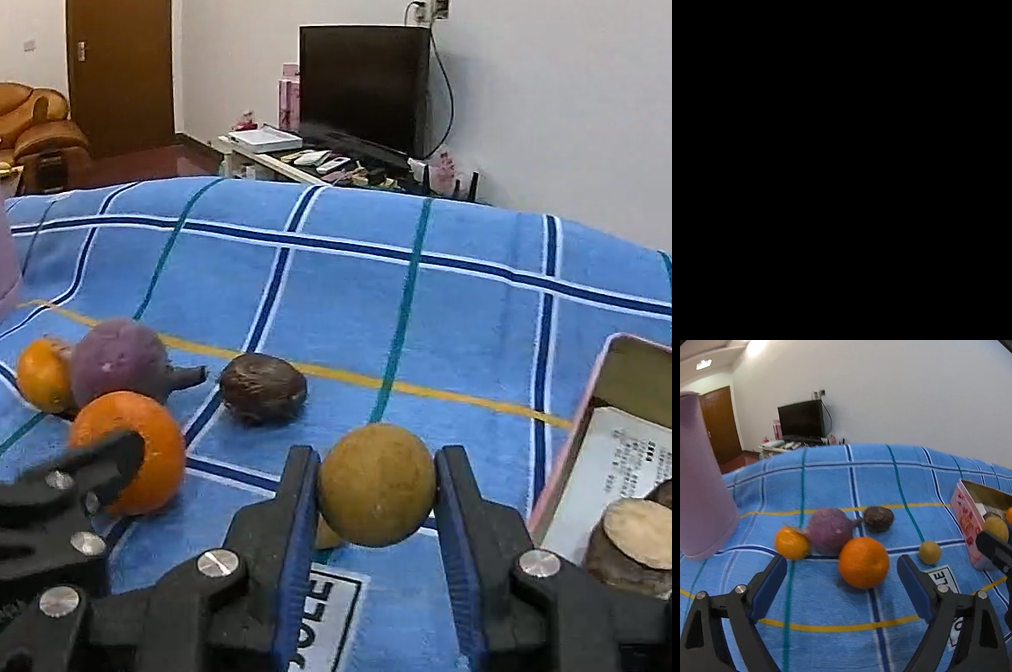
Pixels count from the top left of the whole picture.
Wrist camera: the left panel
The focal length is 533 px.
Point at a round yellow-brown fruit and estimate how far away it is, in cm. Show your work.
Location: (377, 484)
Edge pixels: (376, 422), (376, 548)
Size in pixels = 548 - 422 = 126 px
Real size: about 2.7 cm
Depth = focal length * real size / size in pixels = 533 * 2.7 / 126 = 11.4 cm
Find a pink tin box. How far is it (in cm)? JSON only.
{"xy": [669, 370], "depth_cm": 22.6}
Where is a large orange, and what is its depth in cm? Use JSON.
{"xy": [162, 439], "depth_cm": 18.4}
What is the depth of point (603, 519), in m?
0.154
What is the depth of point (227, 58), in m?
3.050
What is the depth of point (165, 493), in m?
0.182
